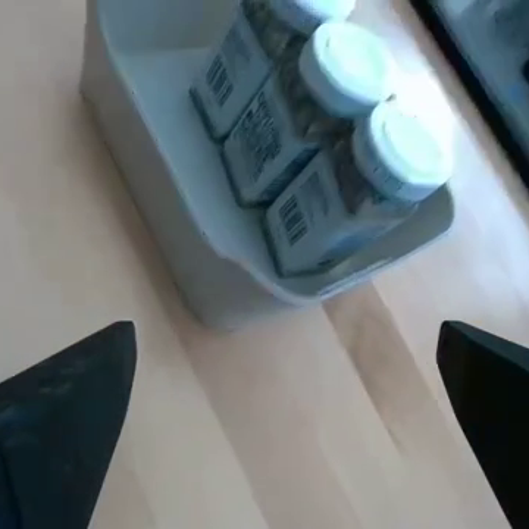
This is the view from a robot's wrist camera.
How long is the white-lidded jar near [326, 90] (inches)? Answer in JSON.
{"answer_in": 4.4}
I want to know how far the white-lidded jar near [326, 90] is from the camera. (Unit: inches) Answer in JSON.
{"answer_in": 8.1}
